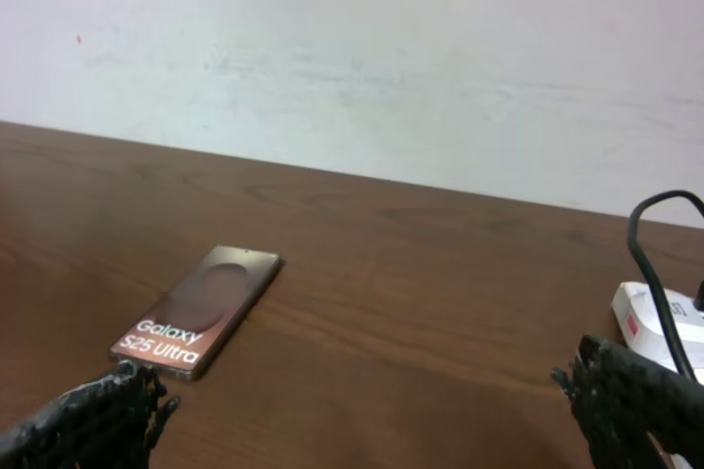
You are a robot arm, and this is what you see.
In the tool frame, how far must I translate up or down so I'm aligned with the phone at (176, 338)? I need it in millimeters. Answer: down by 139 mm
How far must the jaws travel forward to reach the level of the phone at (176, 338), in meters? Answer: 0.191 m
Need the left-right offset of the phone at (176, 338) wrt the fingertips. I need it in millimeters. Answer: left by 132 mm
